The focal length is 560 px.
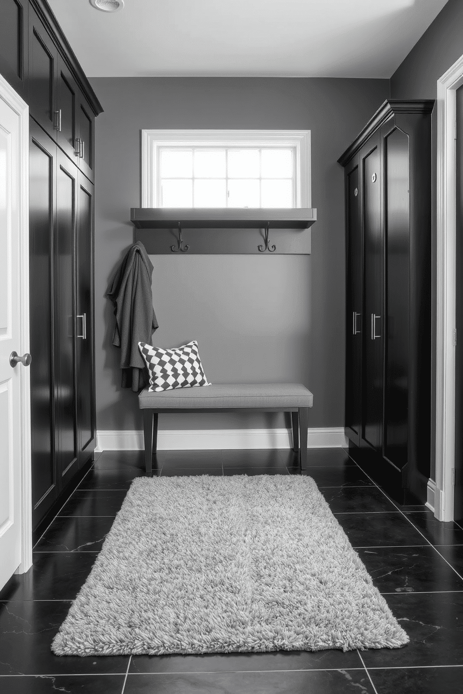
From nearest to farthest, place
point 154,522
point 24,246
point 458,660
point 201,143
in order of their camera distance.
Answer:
point 458,660 < point 24,246 < point 154,522 < point 201,143

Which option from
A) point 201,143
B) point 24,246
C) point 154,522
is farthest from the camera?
point 201,143

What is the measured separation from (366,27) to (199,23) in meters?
0.99

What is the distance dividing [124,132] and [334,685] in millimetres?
3762

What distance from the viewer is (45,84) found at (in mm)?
2725

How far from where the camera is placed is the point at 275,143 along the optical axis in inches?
166

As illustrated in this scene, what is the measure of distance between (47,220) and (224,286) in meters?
1.65

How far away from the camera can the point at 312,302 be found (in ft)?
13.9

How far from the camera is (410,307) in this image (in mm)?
2936

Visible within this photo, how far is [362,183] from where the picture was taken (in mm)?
3688

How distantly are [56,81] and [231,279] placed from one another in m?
1.79

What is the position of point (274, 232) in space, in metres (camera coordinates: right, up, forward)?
(0.32, 0.84, 4.16)

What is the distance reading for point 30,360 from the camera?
225 centimetres

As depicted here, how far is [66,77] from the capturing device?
3180 mm

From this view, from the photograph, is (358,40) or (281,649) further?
(358,40)

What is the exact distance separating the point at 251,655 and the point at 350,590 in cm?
50

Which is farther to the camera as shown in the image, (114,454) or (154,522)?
(114,454)

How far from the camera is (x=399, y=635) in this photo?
5.79 feet

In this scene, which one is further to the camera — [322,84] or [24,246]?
[322,84]

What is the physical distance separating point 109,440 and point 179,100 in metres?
2.57

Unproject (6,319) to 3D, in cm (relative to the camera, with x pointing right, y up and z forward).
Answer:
(-86, 11, 215)

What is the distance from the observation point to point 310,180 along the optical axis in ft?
13.7

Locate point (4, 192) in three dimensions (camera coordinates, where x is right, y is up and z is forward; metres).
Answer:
(-0.85, 0.58, 2.11)
